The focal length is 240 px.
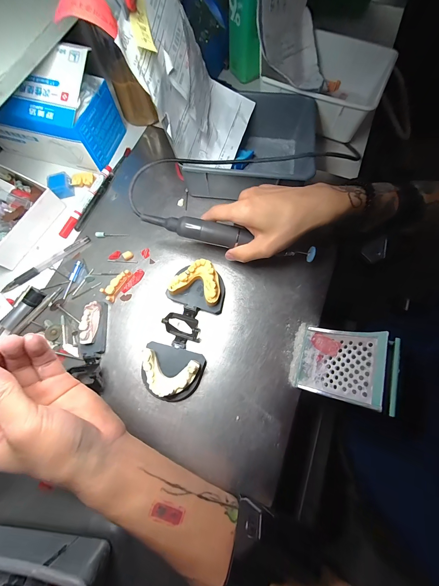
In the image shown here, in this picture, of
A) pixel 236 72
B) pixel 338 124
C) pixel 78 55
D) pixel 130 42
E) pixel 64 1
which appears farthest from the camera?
pixel 236 72

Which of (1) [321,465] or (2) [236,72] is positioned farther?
(2) [236,72]

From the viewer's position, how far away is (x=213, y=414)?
10.89 inches

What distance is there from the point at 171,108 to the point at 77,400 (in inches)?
12.63

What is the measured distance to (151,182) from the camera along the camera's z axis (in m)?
0.38

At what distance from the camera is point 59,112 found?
0.32 meters

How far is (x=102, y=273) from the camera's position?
33.6cm

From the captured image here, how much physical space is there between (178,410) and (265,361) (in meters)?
0.12

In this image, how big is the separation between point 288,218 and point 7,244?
0.37m

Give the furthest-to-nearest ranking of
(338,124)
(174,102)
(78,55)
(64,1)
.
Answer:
1. (338,124)
2. (78,55)
3. (174,102)
4. (64,1)

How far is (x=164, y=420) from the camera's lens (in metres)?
0.28

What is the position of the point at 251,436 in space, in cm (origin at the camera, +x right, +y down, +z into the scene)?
(3.5, 16.0, 27.0)

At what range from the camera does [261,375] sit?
290 mm

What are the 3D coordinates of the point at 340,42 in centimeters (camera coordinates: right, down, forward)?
(19.6, -40.4, 38.9)

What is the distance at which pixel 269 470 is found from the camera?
26.6 centimetres

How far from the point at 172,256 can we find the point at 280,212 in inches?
6.33

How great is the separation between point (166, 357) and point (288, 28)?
491 mm

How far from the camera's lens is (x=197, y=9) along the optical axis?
40.3 centimetres

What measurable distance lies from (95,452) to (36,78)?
453 millimetres

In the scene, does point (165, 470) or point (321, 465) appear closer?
point (165, 470)

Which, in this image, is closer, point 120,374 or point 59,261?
point 120,374

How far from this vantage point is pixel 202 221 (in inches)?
11.65

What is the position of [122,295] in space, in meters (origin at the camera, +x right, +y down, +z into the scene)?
(-0.131, 0.003, 0.324)
